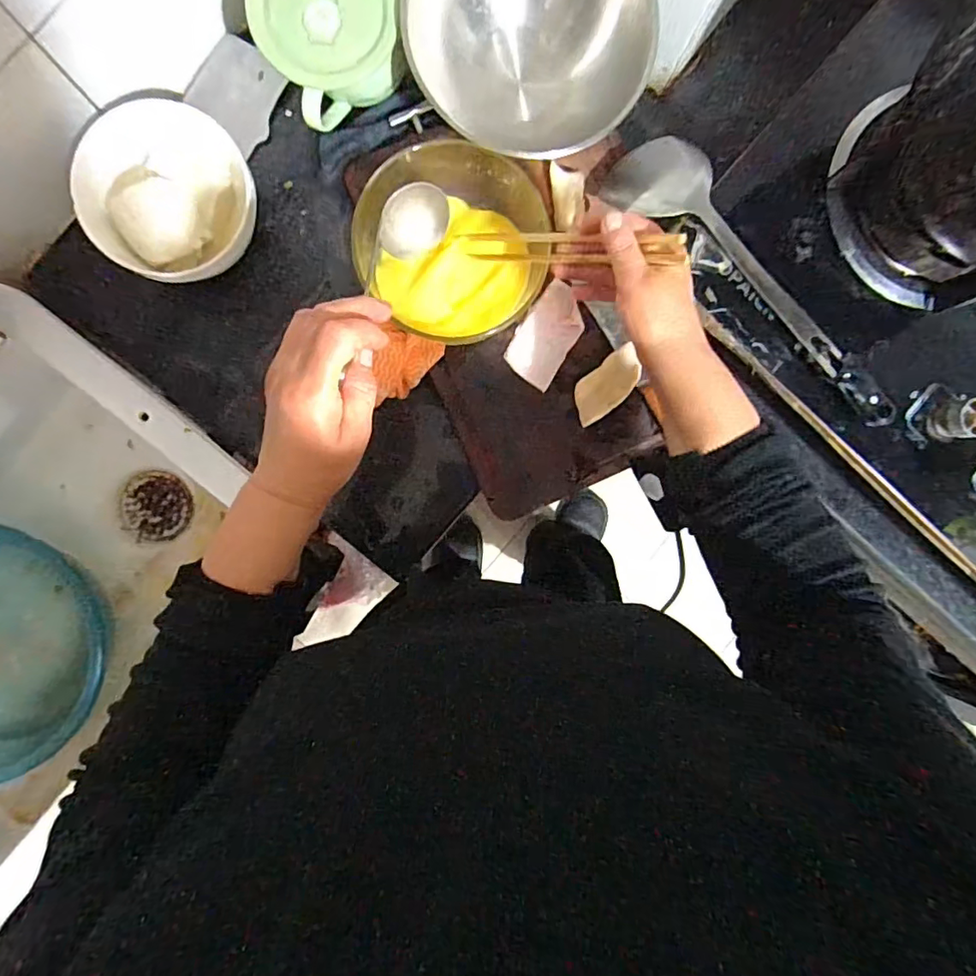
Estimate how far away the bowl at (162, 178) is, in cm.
53.1
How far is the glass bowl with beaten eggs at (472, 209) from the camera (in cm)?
50.3
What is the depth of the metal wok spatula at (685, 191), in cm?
51.6
